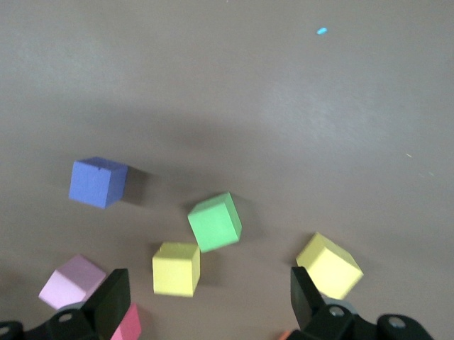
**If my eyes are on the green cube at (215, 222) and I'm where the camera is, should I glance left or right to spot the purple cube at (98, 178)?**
left

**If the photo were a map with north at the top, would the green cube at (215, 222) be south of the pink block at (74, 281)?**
no

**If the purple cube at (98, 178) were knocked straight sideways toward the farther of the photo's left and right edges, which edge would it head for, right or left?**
right

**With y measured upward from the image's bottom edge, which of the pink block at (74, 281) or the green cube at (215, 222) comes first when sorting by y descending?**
the green cube

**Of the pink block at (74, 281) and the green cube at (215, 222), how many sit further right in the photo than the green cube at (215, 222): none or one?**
none

